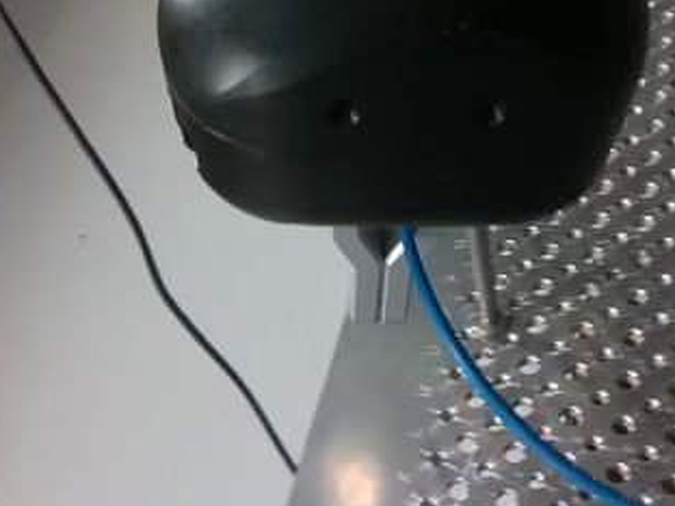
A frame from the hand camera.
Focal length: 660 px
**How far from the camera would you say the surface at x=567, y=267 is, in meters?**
0.314

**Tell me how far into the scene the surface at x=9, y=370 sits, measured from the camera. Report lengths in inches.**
48.6

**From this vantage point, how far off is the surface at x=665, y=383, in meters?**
0.273

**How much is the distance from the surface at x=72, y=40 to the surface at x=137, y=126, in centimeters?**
43.3

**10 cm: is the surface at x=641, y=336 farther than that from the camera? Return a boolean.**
true

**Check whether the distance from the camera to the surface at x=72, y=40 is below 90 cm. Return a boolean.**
false

